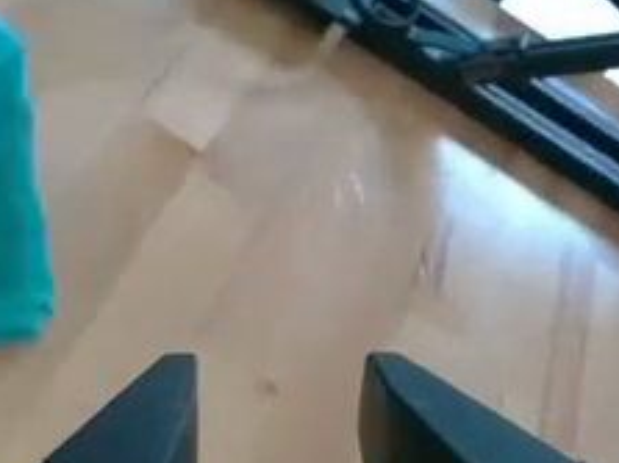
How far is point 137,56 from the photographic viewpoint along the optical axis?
54.0 centimetres

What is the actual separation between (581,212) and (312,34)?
0.755 feet

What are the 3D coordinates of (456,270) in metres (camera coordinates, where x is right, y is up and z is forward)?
(0.087, -0.024, 0.563)

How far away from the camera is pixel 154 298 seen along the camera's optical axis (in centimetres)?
43.7

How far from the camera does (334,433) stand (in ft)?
1.448

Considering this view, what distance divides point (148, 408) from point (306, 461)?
35.0cm

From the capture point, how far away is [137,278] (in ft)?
1.441

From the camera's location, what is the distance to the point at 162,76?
0.540 meters

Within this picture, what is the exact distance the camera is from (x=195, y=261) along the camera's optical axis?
46.4cm

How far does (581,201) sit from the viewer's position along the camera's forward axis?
2.233 feet

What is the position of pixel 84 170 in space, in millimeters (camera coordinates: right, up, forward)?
(-119, 32, 465)

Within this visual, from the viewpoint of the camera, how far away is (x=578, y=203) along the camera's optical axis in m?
0.676

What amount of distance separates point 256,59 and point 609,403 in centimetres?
30.6

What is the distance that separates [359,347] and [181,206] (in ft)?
0.399

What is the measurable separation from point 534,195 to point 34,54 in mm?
356

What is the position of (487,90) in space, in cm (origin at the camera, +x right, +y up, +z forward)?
(12.4, 10.1, 66.6)

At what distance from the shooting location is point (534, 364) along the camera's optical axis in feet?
1.791

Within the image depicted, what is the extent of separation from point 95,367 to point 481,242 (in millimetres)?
289
